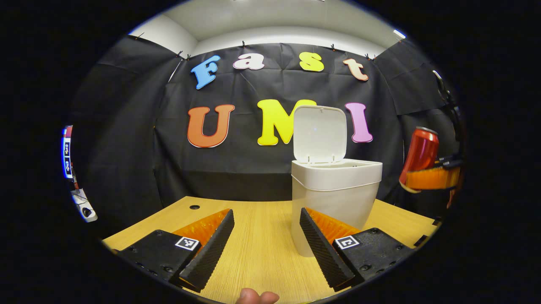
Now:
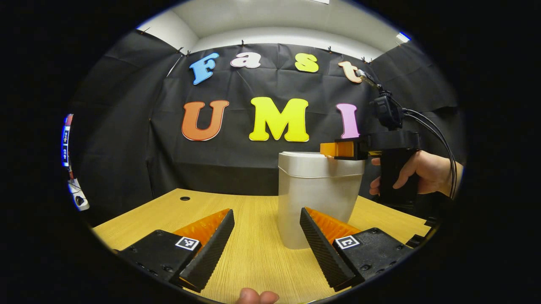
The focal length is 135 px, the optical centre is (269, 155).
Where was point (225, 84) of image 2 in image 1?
[230, 87]
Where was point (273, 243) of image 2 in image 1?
[288, 252]
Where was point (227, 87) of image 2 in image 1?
[232, 90]
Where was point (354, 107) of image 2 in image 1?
[363, 106]
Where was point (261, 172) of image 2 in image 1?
[272, 178]
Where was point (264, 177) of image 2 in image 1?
[275, 182]
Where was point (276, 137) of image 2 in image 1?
[286, 141]
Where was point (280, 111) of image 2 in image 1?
[288, 113]
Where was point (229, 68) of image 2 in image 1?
[232, 71]
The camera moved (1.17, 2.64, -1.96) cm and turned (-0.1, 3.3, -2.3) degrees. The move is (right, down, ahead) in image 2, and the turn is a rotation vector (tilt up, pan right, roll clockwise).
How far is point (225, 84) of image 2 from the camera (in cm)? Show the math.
Match in image 1: (230, 87)
Lens distortion: too large to triangulate
Depth ≈ 69.9 cm
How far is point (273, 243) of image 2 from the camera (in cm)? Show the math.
Match in image 1: (288, 252)
Lens distortion: too large to triangulate
Depth ≈ 29.5 cm
